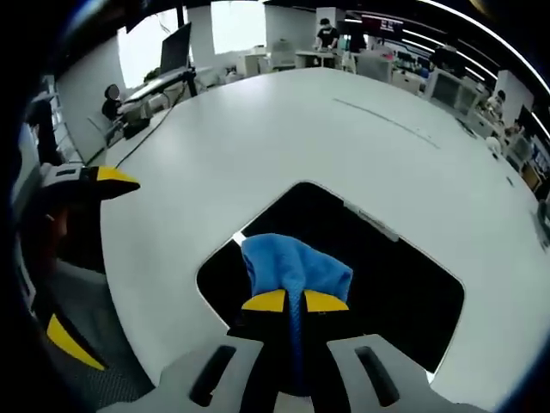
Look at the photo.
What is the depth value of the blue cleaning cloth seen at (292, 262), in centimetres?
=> about 12.2 cm
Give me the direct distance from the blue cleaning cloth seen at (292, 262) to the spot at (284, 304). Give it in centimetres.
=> about 3.6 cm
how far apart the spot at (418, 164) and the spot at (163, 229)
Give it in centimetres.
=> about 37.7 cm
